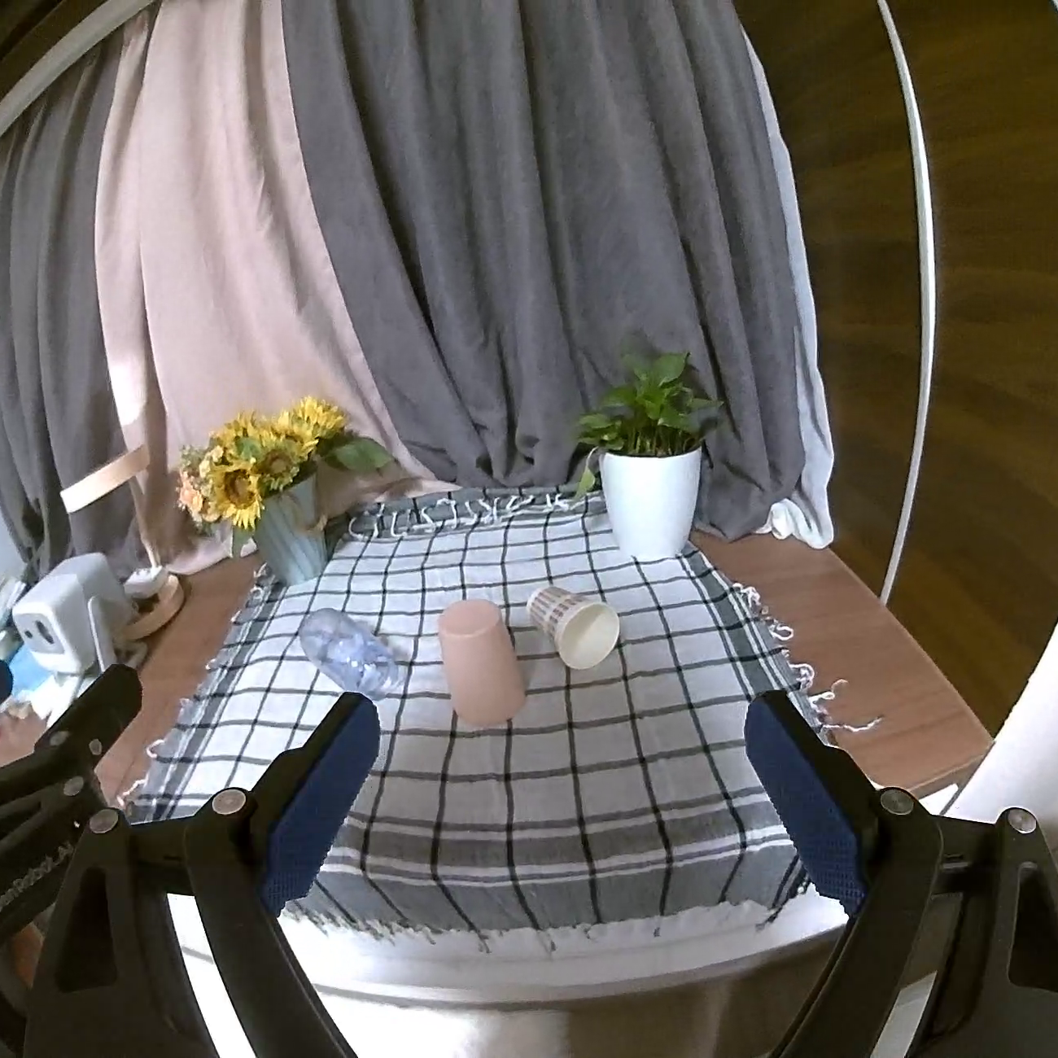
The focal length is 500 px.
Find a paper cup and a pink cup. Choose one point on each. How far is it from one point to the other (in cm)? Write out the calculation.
Paper cup: pixel (575, 627), depth ~ 49.9 cm
Pink cup: pixel (481, 665), depth ~ 43.2 cm
Difference in the image plane ~ 8.9 cm
Depth difference = 49.9 - 43.2 = 6.7 cm
Total distance = sqrt(difference in the image plane**2 + depth difference**2) = sqrt(8.9**2 + 6.7**2) = 11.1 cm
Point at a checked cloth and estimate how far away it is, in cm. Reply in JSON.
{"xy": [554, 815], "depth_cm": 36.9}
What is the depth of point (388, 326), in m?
0.67
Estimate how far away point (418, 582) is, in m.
0.70
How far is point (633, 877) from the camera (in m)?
0.32
